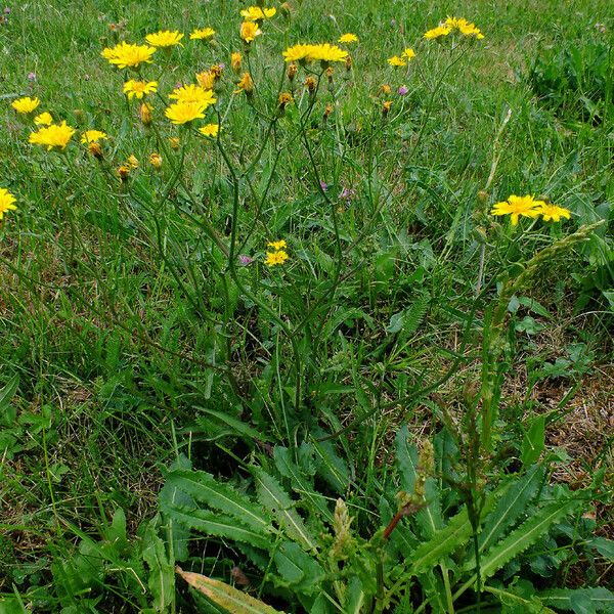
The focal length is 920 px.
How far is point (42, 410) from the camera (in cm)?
65.4
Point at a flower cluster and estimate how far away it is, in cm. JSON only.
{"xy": [529, 209], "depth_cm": 58.8}
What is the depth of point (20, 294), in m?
0.737
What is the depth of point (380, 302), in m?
0.768
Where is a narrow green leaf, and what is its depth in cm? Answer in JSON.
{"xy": [219, 497], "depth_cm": 57.4}
